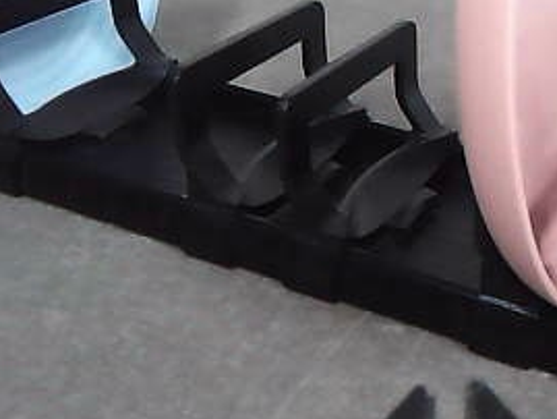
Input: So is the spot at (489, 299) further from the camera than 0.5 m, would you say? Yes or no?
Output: no
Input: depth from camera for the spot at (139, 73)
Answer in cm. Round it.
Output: 50
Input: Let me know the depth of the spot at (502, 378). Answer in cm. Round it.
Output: 32
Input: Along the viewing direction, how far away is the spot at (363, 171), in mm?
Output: 423
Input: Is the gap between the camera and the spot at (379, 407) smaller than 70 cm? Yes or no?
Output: yes
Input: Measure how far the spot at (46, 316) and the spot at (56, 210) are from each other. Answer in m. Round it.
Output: 0.08
